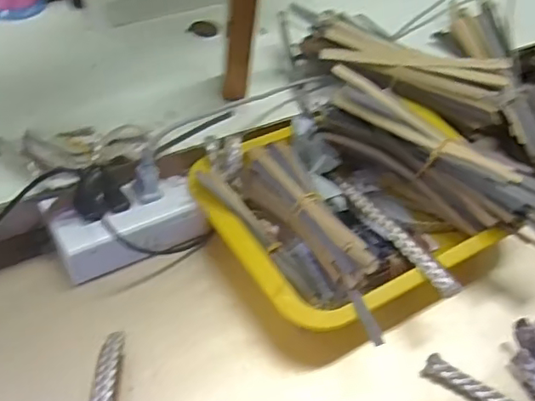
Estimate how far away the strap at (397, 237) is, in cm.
47.5
